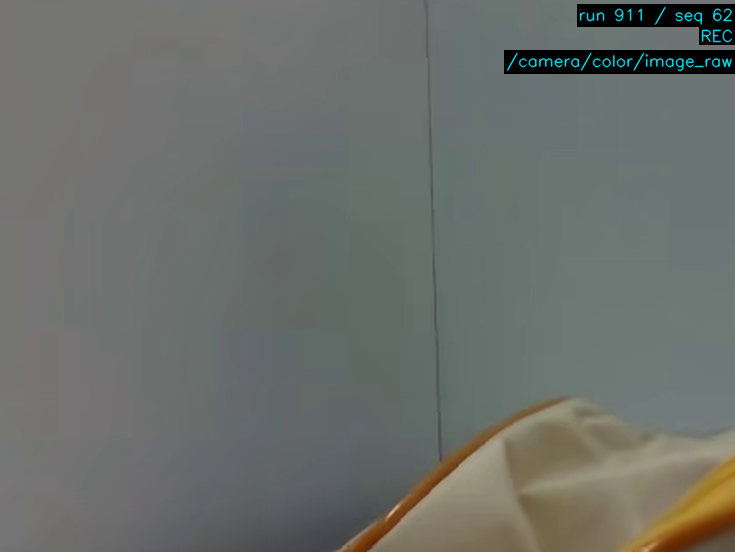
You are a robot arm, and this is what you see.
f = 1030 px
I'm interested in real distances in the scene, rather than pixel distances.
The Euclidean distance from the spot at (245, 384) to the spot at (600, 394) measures 13.1in.
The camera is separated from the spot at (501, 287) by 28.5in.
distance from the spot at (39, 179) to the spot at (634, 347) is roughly 20.0in
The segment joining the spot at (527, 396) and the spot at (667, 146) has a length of 10.4in.
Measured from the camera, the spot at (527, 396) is 29.2in away.
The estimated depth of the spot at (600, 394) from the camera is 31.5in.
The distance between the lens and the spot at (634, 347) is 32.7in.
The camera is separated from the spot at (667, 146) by 34.0in.
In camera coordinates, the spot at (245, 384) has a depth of 22.8in.
